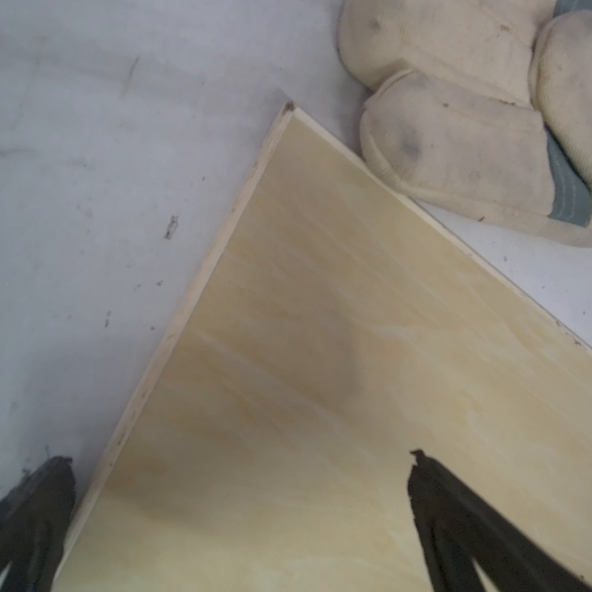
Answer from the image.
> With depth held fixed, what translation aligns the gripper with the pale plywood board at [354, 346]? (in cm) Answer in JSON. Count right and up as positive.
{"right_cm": 3.8, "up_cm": 1.5}
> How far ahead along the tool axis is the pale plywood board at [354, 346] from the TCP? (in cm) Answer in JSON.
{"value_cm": 3.7}
